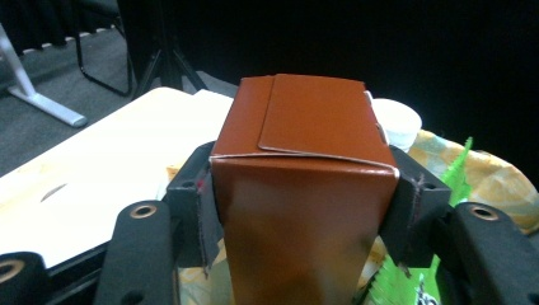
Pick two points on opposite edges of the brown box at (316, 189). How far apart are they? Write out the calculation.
Real size ≈ 5.1 cm
Edge pixels: (215, 189), (393, 189)
Size in pixels = 393 - 215 = 178 px
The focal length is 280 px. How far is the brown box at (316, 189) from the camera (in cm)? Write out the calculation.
Depth = focal length × real size / size in pixels = 280 × 5.1 / 178 = 8.0 cm
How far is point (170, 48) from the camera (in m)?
1.273
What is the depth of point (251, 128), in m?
0.088
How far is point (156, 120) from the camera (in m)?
0.405
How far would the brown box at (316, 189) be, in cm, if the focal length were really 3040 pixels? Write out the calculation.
Depth = focal length × real size / size in pixels = 3040 × 5.1 / 178 = 87.1 cm
